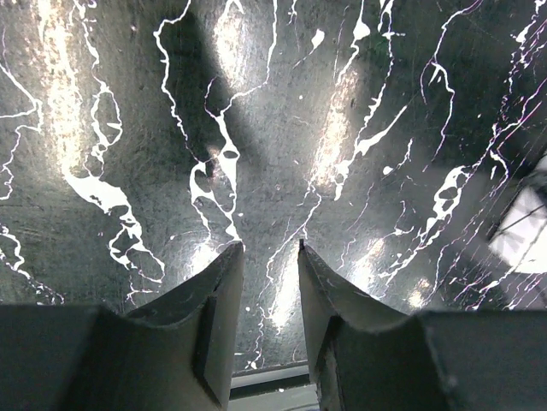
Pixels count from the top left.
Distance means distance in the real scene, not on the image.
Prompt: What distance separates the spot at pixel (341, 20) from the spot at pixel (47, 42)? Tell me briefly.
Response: 11.6 centimeters

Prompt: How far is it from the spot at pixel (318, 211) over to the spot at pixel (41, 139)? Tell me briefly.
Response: About 14.4 centimeters apart.

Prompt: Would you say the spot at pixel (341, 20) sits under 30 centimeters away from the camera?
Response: Yes.

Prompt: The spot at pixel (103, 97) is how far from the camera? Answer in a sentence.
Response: I'd estimate 13.3 centimeters.

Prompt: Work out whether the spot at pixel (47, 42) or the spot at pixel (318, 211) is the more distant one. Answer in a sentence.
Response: It would be the spot at pixel (318, 211).

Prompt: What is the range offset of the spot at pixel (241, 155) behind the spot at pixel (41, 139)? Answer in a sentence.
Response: The spot at pixel (241, 155) is 3.1 centimeters farther back.

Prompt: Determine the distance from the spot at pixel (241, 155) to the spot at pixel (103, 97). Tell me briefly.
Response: About 6.5 centimeters.

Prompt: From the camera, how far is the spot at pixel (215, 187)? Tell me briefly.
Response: 17.3 centimeters, roughly.

